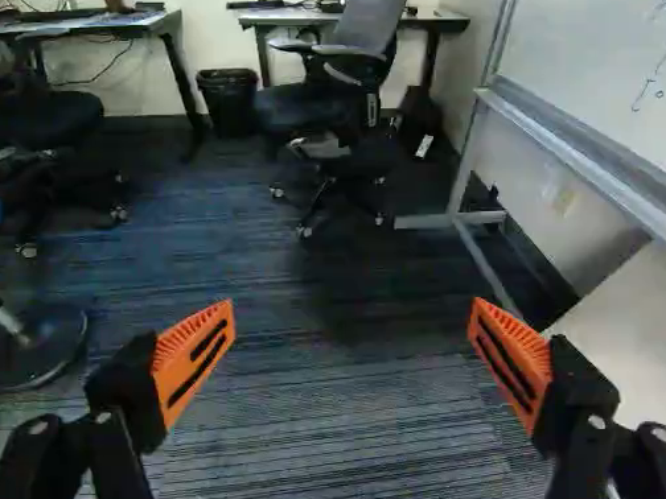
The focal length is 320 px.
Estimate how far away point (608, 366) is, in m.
0.831
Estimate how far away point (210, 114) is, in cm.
216.3
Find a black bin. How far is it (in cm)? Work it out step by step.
Location: (229, 102)
Edge pixels: (226, 69), (226, 137)
Size in pixels = 137 − 69 = 68 px
True size ≈ 44.0 cm
Depth = focal length × true size ÷ size in pixels = 320 × 44.0 ÷ 68 = 207.1 cm
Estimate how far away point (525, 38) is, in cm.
88.8
